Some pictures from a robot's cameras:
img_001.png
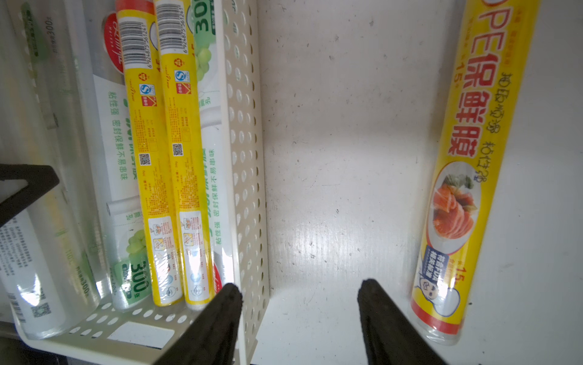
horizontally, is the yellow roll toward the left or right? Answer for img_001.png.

right

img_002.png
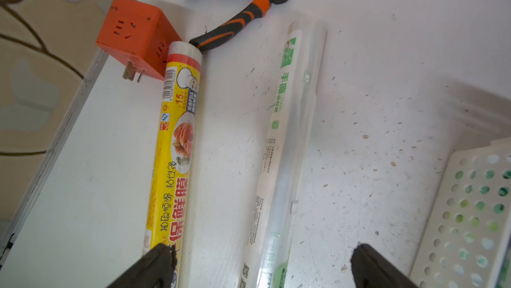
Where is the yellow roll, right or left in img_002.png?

left

